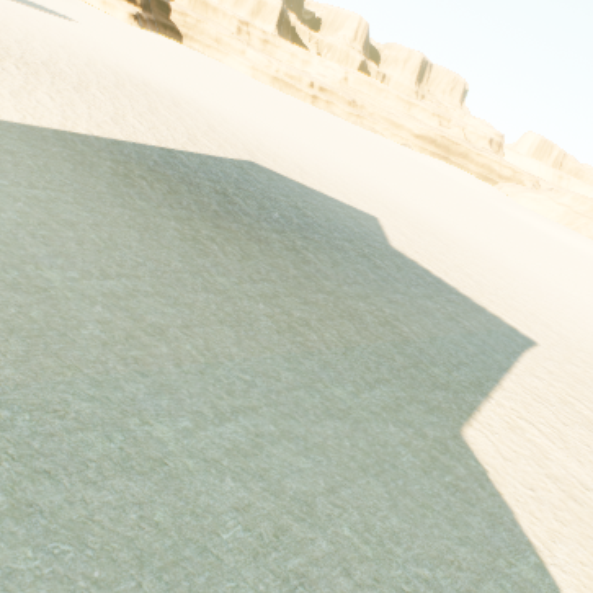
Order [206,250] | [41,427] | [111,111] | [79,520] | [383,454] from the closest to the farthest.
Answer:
[79,520] → [41,427] → [383,454] → [206,250] → [111,111]

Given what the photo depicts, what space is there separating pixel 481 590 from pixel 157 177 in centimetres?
1354

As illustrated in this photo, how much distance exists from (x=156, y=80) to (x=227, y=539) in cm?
3559

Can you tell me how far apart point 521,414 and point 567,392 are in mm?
3602

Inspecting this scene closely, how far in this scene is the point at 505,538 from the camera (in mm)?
7595

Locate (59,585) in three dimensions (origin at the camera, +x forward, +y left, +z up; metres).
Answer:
(4.17, 2.01, -2.44)

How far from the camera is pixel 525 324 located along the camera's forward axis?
1954 cm

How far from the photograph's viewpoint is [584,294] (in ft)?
106

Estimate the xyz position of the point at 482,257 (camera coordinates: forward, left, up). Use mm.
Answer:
(28660, -9736, 2025)

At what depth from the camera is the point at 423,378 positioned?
11.3m

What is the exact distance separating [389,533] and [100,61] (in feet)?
111

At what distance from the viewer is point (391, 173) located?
4734 cm

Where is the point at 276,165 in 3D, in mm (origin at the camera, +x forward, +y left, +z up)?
(26431, 1094, 6489)

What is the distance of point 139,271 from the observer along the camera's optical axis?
984 centimetres

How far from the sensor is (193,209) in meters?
14.6

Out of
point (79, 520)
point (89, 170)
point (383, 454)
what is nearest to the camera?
point (79, 520)

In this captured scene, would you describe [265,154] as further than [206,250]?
Yes

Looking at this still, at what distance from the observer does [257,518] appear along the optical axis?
19.0 feet

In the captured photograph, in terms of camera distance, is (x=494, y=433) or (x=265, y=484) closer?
(x=265, y=484)

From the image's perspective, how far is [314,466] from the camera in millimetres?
7076

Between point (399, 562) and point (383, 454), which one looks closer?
point (399, 562)

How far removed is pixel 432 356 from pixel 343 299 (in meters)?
2.56

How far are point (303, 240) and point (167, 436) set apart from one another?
1099cm
